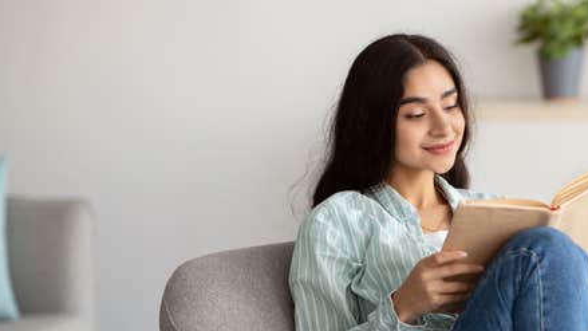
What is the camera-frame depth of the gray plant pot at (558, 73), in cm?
402.7
